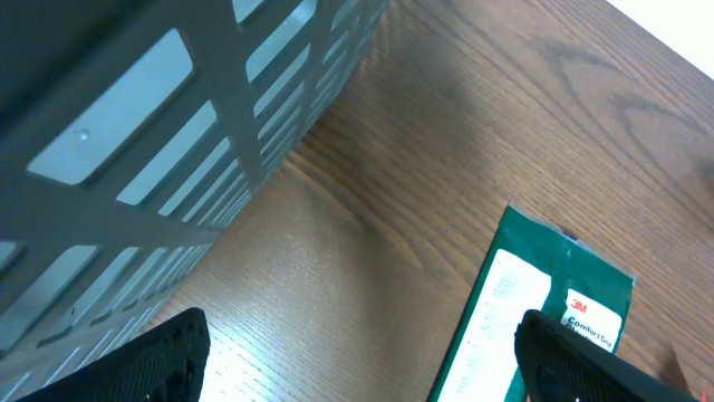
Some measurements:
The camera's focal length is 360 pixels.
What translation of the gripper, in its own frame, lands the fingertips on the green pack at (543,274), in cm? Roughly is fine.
Right: 16 cm; down: 12 cm; forward: 18 cm
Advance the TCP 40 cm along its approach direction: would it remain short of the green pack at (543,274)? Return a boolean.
False
